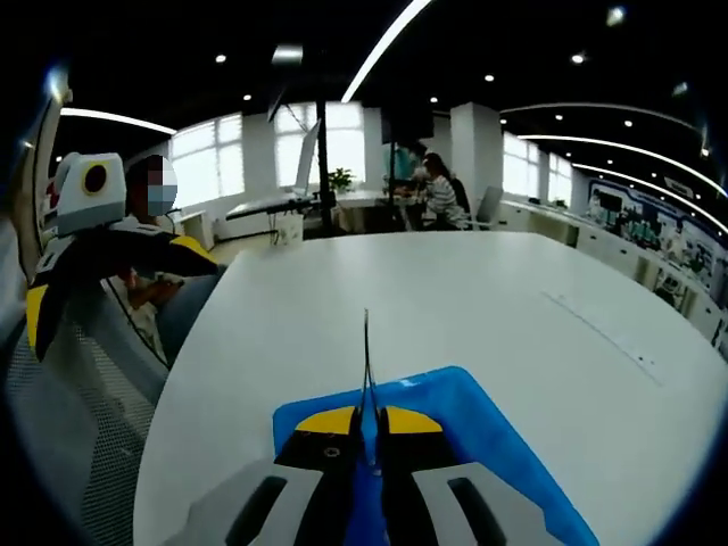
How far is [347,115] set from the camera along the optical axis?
3.443 metres

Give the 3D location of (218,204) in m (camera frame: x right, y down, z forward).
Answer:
(-2.645, -1.558, 3.481)

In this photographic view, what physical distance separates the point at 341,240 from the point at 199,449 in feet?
1.885

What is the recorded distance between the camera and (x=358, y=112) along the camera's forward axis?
11.338 ft

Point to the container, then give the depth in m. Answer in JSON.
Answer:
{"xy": [484, 427], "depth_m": 0.113}

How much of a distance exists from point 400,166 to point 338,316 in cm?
168.1

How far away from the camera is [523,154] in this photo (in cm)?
399.0

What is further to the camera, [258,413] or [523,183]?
[523,183]

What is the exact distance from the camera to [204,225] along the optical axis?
2996 millimetres

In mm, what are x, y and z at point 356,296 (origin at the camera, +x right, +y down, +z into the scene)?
(-16, 7, 350)

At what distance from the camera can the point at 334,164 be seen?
12.409 feet

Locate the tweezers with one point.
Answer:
(366, 354)

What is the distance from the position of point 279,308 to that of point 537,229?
322.6 centimetres

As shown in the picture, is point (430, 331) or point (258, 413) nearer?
point (258, 413)

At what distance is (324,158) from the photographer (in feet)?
2.399

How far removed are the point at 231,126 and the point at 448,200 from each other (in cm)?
388.2

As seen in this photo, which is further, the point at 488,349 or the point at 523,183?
the point at 523,183

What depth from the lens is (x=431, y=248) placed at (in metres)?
0.567

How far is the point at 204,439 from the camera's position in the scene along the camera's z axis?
0.429 ft
